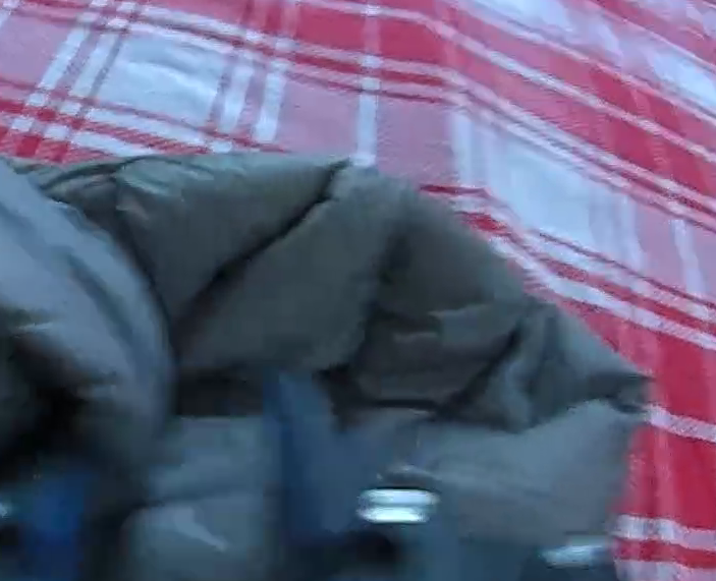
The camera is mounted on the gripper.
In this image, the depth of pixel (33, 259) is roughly 111 millimeters.
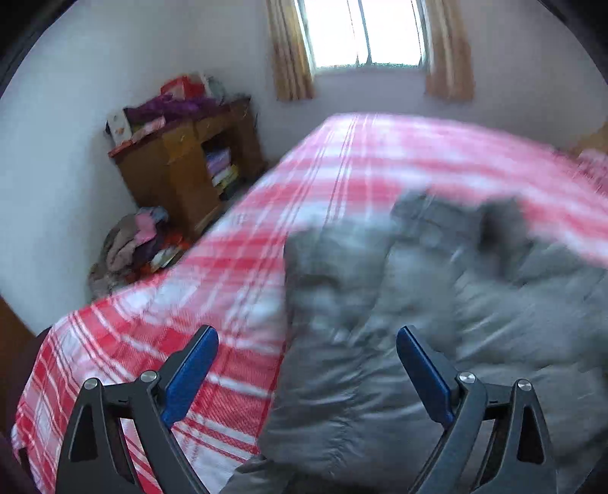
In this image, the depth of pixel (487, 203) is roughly 218 millimeters.
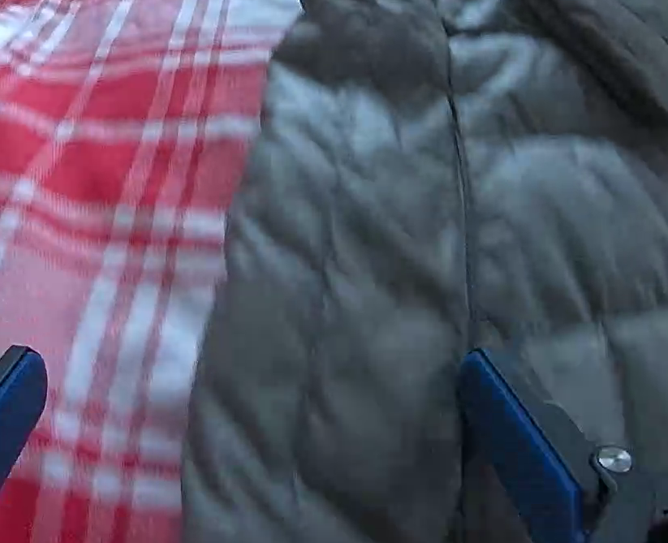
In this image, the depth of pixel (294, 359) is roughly 110 millimeters.
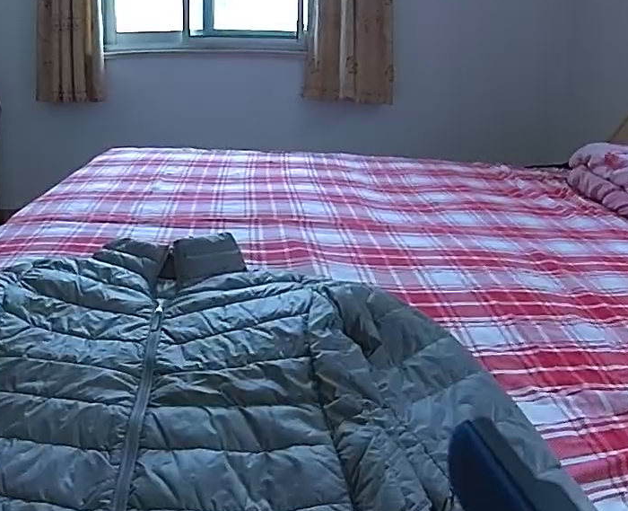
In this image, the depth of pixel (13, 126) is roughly 2337 millimeters.
